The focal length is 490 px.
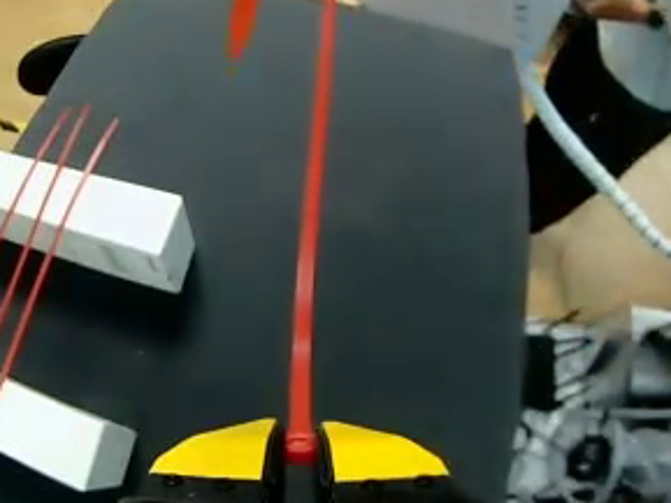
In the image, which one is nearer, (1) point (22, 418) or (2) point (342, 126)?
(1) point (22, 418)

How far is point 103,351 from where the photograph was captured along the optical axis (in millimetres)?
475

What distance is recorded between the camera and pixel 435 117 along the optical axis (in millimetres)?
667

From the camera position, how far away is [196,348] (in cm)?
49.3

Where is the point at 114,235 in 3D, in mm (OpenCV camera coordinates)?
(-199, -12, 414)

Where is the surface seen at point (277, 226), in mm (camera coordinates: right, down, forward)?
(-67, -29, 564)

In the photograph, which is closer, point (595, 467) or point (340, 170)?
point (340, 170)

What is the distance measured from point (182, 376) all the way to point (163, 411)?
0.04 m

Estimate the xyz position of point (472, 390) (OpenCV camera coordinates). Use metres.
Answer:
(0.152, 0.155, 0.517)

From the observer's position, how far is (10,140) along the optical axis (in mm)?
1419

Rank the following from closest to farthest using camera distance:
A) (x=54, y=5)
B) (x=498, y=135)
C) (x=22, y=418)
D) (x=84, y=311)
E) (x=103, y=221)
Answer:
1. (x=22, y=418)
2. (x=103, y=221)
3. (x=84, y=311)
4. (x=498, y=135)
5. (x=54, y=5)

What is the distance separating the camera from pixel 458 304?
556 mm

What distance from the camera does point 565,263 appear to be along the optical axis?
1.52 m

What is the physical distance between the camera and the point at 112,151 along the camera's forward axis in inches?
22.47

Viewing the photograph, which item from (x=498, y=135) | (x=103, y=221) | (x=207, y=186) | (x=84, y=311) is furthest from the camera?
(x=498, y=135)

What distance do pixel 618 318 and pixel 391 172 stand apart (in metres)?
0.88

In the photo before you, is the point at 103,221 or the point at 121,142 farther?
the point at 121,142

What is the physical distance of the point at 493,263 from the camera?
0.58 meters

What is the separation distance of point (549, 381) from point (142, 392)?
105.2 cm

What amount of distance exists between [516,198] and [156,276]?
0.46 metres

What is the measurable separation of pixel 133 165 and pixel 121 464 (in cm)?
35.4

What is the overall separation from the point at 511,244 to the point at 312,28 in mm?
439

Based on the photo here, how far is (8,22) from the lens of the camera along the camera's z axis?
5.373ft
